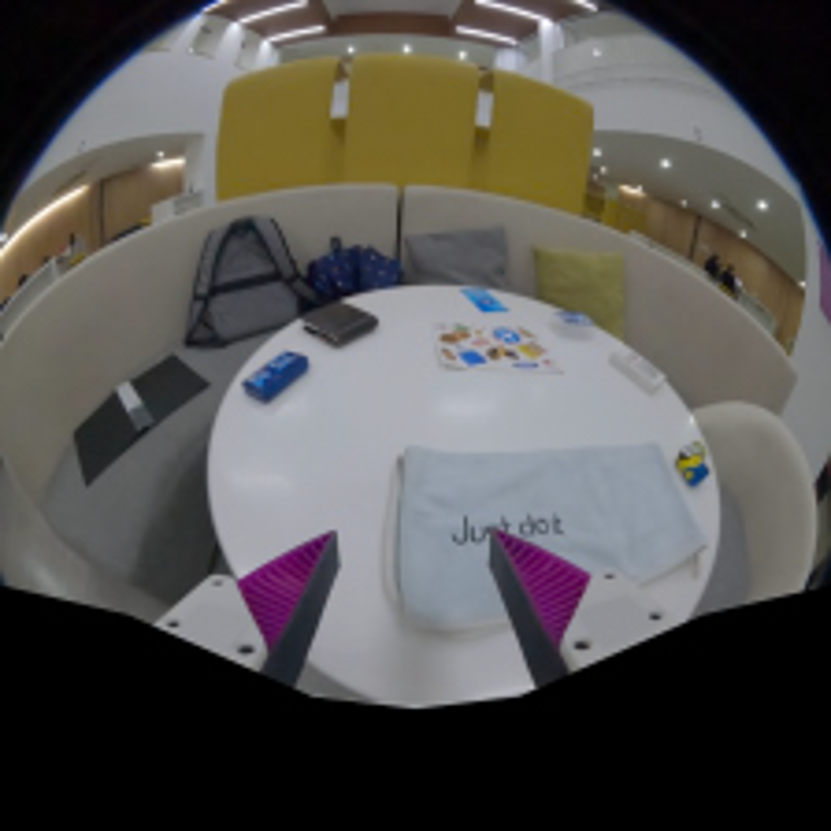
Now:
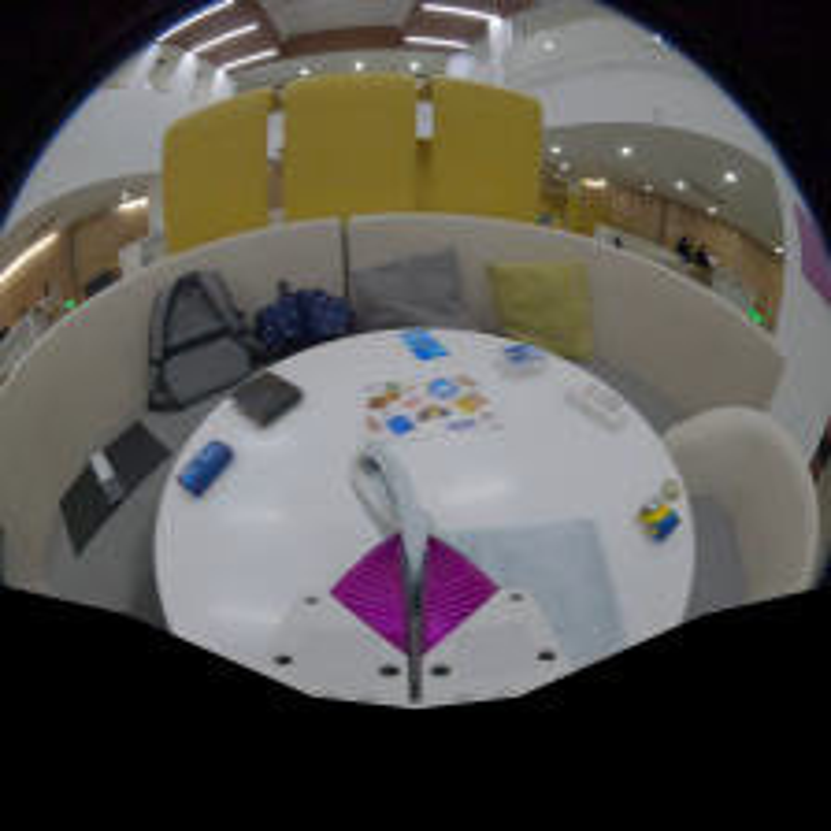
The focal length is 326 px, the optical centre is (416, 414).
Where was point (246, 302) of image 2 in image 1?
[299, 252]
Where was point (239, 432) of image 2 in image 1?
[312, 348]
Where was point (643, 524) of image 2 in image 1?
[680, 469]
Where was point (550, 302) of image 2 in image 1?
[590, 289]
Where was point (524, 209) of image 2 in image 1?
[571, 202]
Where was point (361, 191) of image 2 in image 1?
[420, 163]
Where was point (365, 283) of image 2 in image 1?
[417, 248]
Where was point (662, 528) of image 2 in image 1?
[696, 474]
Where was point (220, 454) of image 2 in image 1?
[295, 364]
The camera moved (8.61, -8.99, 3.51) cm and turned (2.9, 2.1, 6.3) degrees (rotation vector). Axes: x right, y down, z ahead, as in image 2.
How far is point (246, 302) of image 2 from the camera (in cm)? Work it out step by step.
In image 1: (299, 252)
Lens distortion: too large to triangulate
Estimated depth ~ 109.9 cm
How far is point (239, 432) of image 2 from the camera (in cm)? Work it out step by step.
In image 1: (312, 348)
Lens distortion: too large to triangulate
Estimated depth ~ 47.4 cm
